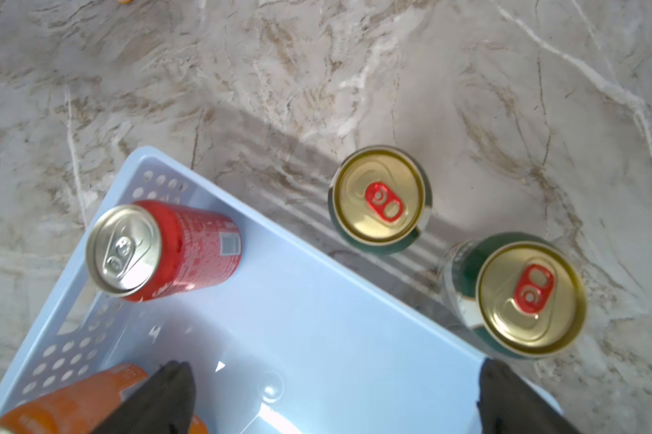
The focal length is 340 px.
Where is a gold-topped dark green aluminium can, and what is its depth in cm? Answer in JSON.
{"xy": [378, 198], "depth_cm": 20.0}
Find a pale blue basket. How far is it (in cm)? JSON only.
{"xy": [338, 384], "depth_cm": 29.0}
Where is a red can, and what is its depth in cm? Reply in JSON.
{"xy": [160, 248], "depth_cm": 21.7}
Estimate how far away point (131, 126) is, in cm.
37.0
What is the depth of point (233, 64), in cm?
36.2
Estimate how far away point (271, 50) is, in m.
0.356
